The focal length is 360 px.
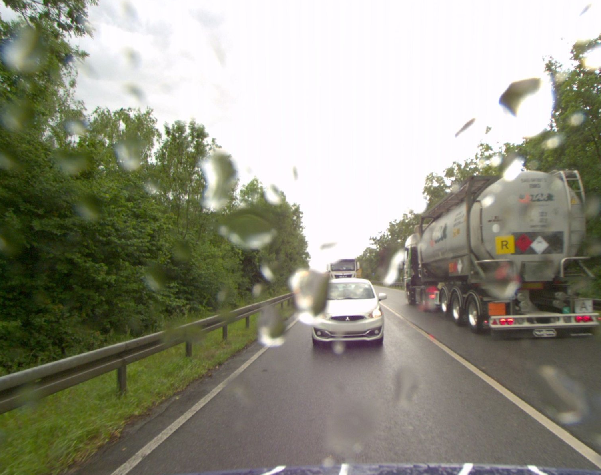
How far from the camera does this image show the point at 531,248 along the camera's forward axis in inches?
256

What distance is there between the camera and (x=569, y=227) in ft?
21.0

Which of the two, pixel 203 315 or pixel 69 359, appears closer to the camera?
pixel 69 359

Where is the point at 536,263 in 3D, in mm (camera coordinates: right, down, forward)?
(4841, 511, 6863)

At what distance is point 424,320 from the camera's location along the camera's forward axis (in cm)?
1214

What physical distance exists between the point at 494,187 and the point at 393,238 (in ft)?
207

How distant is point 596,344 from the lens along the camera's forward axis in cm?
604

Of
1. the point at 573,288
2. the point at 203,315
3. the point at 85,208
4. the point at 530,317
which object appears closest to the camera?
the point at 530,317

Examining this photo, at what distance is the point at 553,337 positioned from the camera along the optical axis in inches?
246

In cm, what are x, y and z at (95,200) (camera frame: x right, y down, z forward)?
(-525, -89, 1052)

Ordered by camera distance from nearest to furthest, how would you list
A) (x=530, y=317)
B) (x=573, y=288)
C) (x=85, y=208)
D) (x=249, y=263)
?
(x=530, y=317)
(x=573, y=288)
(x=85, y=208)
(x=249, y=263)

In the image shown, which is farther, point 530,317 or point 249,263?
point 249,263

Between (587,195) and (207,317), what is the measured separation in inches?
529

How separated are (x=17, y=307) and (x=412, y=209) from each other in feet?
105

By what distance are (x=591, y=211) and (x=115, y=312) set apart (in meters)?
11.4

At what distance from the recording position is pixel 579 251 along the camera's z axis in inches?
249

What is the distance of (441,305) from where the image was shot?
1227 cm

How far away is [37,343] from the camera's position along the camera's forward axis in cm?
802

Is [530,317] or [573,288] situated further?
[573,288]

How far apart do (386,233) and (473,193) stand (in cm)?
6542

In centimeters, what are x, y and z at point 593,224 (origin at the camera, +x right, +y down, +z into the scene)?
(560, -26, 633)

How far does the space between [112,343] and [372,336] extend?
6.79 meters

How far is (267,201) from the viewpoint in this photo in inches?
1287
